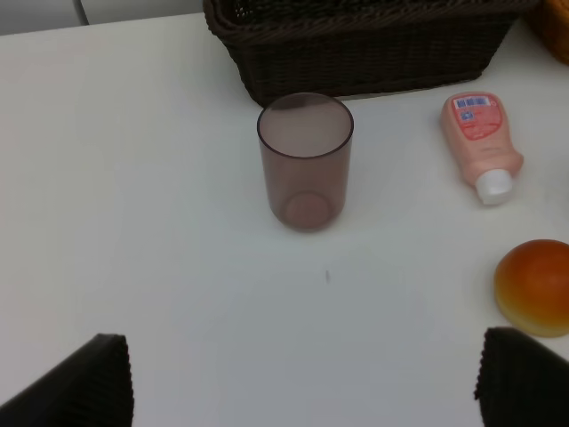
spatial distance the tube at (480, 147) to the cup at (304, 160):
6.7 inches
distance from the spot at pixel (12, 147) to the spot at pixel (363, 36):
13.1 inches
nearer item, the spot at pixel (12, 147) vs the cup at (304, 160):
the cup at (304, 160)
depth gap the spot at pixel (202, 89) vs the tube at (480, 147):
4.2 inches
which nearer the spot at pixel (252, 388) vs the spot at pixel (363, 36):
the spot at pixel (252, 388)
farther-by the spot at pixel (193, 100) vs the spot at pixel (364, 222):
3.8 inches
